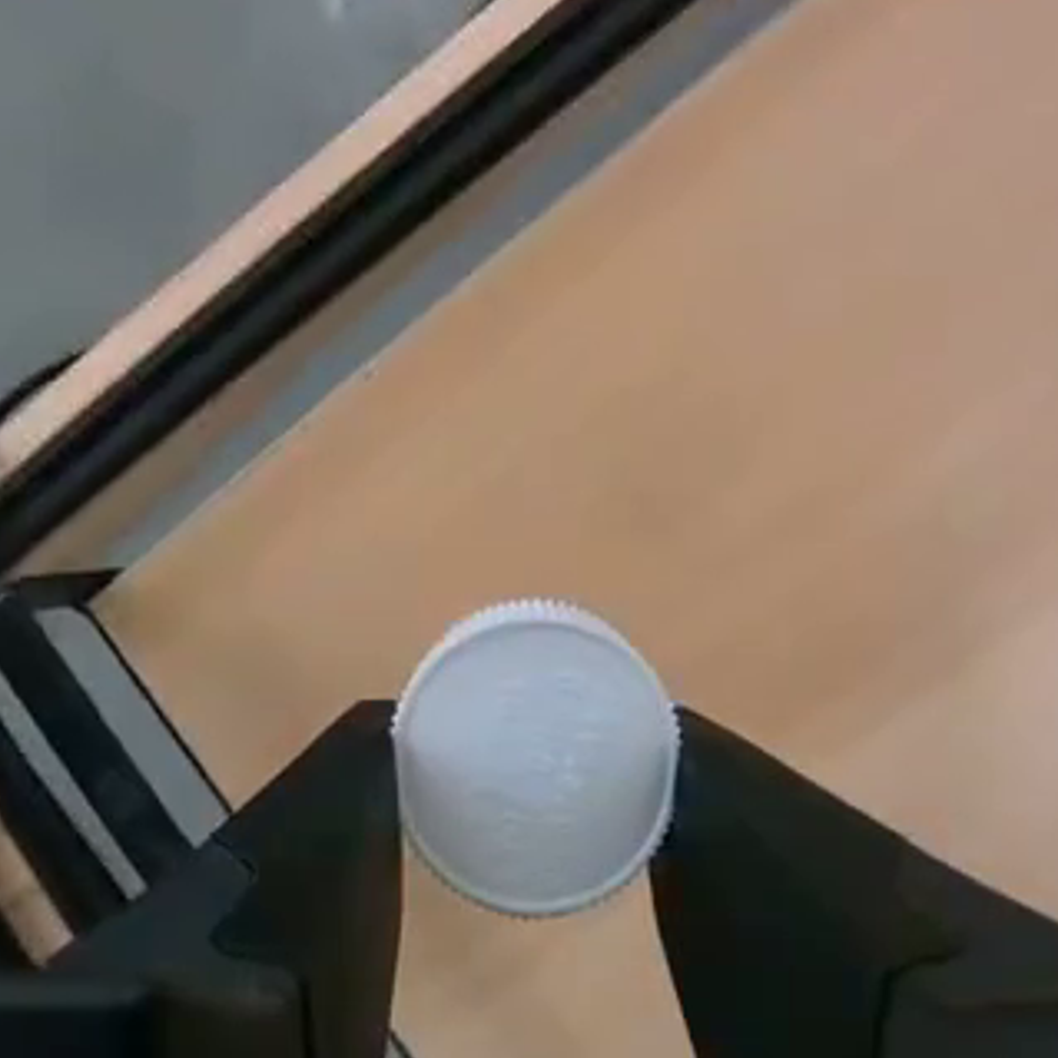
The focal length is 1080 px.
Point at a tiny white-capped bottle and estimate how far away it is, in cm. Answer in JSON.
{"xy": [535, 754], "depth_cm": 9.1}
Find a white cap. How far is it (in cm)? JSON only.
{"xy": [535, 827], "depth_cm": 9.1}
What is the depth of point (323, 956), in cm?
6.8
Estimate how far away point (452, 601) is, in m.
0.199
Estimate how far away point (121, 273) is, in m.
1.196
